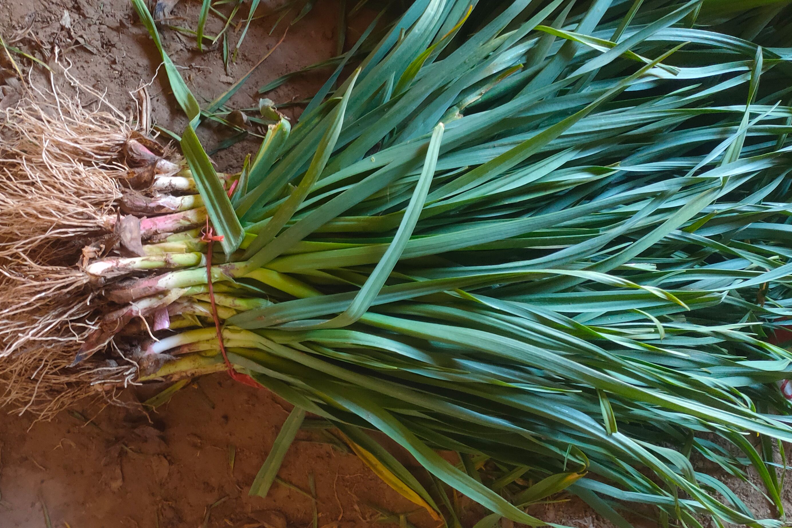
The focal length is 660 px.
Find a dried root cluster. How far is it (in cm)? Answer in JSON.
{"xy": [83, 253], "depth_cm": 42.6}
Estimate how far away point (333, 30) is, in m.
0.550
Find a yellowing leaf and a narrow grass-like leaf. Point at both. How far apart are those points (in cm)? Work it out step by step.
Yellowing leaf: at (390, 478), depth ≈ 50.3 cm
Narrow grass-like leaf: at (277, 454), depth ≈ 47.9 cm
Gap across the image ≈ 8.8 cm
Depth gap = 50.3 - 47.9 = 2.4 cm
Distance = sqrt(gap across the image^2 + depth gap^2) = sqrt(8.8^2 + 2.4^2) = 9.1 cm
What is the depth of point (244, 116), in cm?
52.5
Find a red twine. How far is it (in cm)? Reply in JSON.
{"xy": [215, 315], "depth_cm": 43.9}
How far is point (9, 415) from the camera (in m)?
0.529
